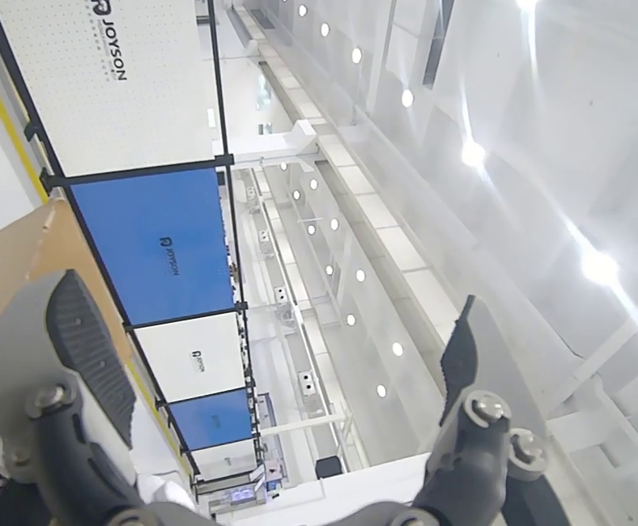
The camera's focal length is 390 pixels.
<question>Guess how far the spot at x=369, y=405 is from the lens.</question>
<answer>Around 743 centimeters</answer>
<question>whats closer to the camera the spot at x=461, y=429 or the spot at x=220, y=347</question>
<answer>The spot at x=461, y=429</answer>
<question>What distance is the spot at x=198, y=11 from the camera at?</question>
<answer>Around 204 centimeters</answer>
<question>In this picture, how far from the camera is the spot at x=78, y=261?</question>
<answer>Around 45 centimeters</answer>
<question>What is the direct line distance between the spot at x=580, y=179 and the spot at x=198, y=11?</question>
<answer>Around 473 centimeters</answer>
